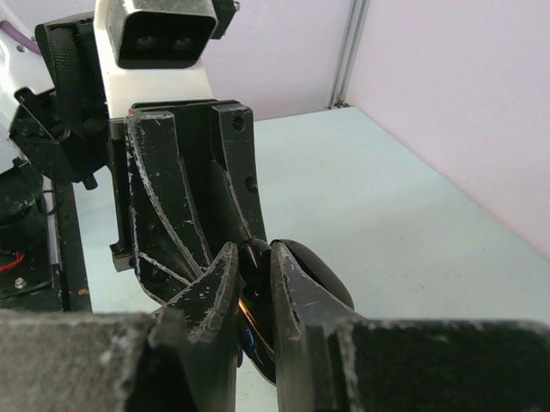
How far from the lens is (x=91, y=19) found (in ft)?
0.696

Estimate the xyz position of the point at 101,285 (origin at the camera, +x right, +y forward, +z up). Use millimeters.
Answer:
(-242, 503, -111)

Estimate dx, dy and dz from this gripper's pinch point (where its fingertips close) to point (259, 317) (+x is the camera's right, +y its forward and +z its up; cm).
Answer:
(0.2, 0.0, -2.7)

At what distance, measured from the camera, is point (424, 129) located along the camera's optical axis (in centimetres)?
81.2

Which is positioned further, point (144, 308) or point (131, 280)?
point (131, 280)

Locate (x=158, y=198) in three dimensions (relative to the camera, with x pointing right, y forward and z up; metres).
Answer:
(-0.054, 0.169, 0.003)

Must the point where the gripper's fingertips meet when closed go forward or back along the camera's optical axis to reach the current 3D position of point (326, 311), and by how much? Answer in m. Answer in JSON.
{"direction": "back", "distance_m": 0.068}

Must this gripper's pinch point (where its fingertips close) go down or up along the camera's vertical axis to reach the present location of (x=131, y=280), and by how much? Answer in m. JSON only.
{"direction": "down", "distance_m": 0.088}

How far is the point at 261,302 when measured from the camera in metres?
0.153

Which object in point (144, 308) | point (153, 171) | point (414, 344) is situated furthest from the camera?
point (144, 308)

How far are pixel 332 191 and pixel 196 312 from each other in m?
0.648

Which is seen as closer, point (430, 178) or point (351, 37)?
point (430, 178)

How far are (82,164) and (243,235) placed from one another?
0.170 metres

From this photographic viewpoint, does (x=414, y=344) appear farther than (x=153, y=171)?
No

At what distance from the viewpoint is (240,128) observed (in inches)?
7.61

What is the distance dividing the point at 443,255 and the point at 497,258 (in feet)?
0.309

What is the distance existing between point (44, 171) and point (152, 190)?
17.9 centimetres

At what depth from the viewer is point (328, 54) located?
947mm

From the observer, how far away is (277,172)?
29.07 inches

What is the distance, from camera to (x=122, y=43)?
0.158 meters

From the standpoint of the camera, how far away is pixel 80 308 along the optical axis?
48.0cm

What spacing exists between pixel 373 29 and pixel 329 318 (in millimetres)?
937

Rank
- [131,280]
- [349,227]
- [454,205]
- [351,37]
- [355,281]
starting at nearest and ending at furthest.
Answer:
[131,280] < [355,281] < [349,227] < [454,205] < [351,37]

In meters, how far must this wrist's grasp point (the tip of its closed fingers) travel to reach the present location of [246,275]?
0.014

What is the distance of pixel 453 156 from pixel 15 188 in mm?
760

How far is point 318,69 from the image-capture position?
964 millimetres

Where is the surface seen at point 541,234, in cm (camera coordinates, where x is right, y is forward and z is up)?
(45.2, 64.5, -4.9)
